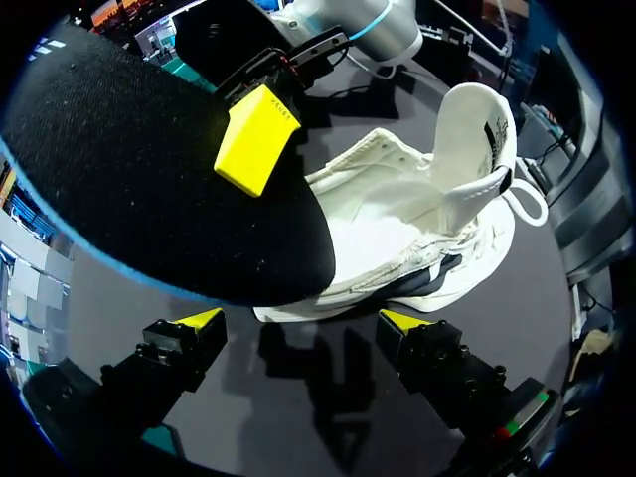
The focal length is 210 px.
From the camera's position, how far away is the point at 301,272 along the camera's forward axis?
0.082m

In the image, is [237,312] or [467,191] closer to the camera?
[467,191]

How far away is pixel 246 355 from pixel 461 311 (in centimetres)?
21.5

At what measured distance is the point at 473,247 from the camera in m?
0.129

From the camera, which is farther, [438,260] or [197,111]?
[438,260]

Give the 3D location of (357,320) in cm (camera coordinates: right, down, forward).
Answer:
(4.1, 7.4, 17.5)

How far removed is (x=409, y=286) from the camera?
0.120 metres

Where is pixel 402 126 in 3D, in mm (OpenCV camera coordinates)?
(149, -181, 284)

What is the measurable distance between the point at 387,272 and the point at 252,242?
61 mm

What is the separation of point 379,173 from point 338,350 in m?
0.146

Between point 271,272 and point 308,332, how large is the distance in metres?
0.129

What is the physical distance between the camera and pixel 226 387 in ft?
0.503

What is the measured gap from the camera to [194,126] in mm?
55

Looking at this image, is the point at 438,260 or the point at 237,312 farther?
the point at 237,312

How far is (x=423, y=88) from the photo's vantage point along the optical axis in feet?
1.160

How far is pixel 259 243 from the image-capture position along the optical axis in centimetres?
6.8

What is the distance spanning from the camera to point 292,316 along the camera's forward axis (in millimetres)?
171

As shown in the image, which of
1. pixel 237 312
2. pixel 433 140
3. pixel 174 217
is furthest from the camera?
pixel 433 140

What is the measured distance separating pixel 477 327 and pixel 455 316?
1.35 inches

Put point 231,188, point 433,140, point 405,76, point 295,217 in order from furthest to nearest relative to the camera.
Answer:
point 405,76
point 433,140
point 295,217
point 231,188

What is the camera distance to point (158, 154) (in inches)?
1.68

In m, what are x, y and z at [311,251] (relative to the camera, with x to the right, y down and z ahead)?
(0.000, 0.006, 0.092)
